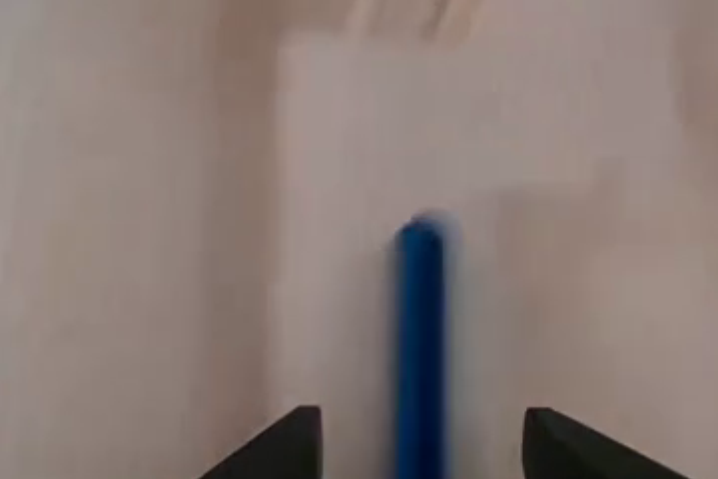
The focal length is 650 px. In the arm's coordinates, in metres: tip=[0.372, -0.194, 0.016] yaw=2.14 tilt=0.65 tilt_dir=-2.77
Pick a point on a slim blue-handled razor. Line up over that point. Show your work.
Slim blue-handled razor: at (417, 434)
Going straight down, the gripper lands at: (410, 450)
Error right in the image ≈ 0.001 m
Error up in the image ≈ 0.004 m
Image right, in the arm's axes = (cos(yaw), sin(yaw)) = (cos(2.14), sin(2.14)) = (-0.539, 0.842)
Image up, in the arm's axes = (-sin(yaw), cos(yaw)) = (-0.842, -0.539)
Move = error right × image right + error up × image up = 0.001 × (-0.539, 0.842) + 0.004 × (-0.842, -0.539) = (-0.004, -0.001) m
Target = tip + move = (0.372, -0.194) + (-0.004, -0.001) = (0.368, -0.195) m
Length of the move = √((-0.004)² + (-0.001)²) = 0.004 m
Lined up before the move (within 0.02 m)? 0.004 < 0.02, so yes
